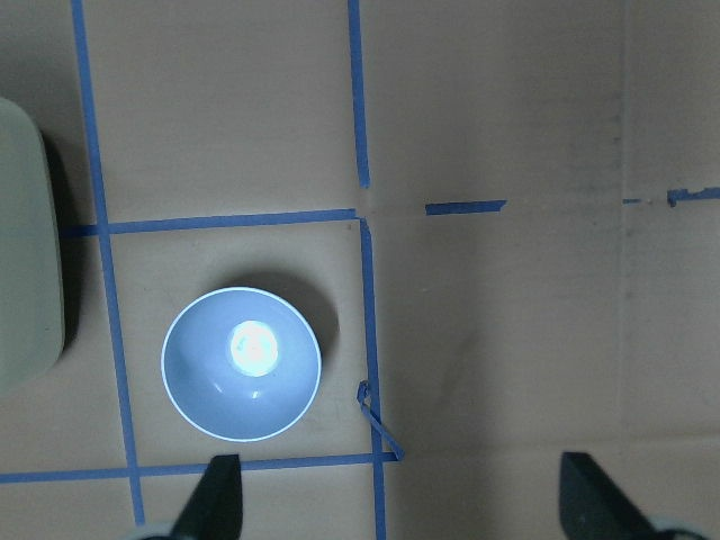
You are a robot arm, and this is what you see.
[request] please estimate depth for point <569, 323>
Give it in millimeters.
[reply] 488
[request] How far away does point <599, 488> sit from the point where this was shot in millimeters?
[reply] 123
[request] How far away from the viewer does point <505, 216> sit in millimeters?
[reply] 474
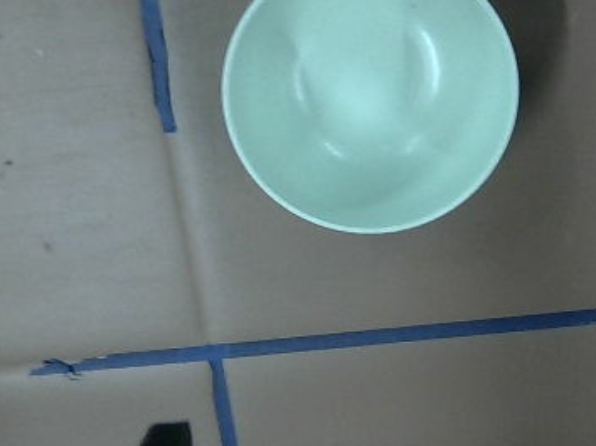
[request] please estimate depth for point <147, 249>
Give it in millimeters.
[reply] 451
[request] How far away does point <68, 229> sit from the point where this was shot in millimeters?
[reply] 450
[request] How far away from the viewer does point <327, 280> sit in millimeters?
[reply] 448
